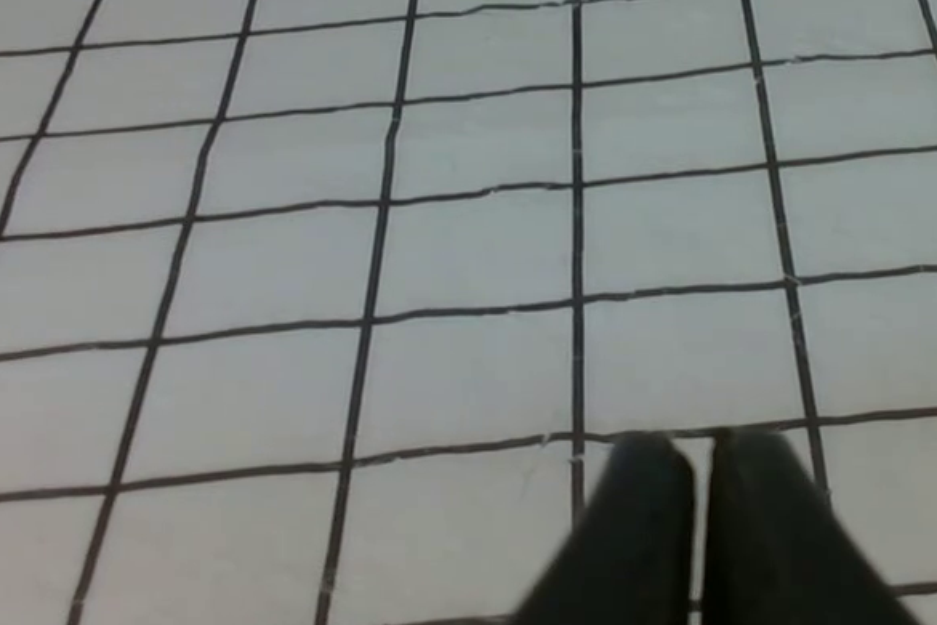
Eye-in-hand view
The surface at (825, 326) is 0 mm above the tabletop.
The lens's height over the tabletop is 239 mm.
